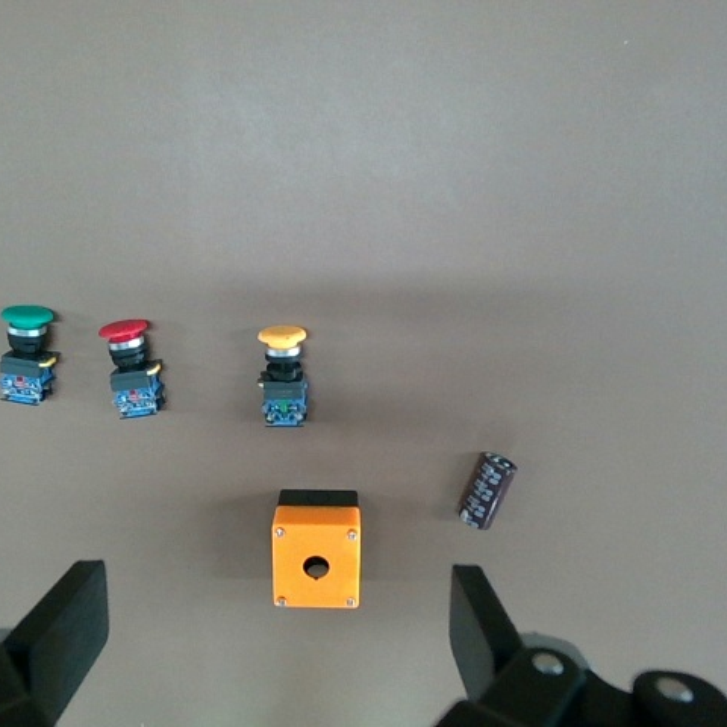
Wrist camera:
Suppose you stand behind the camera facing the same way. Which shoulder, right or left, is the green-capped button seen at x=21, y=317 farther from? Right.
Does the green-capped button seen at x=21, y=317 fall inside the right half of the frame? No.
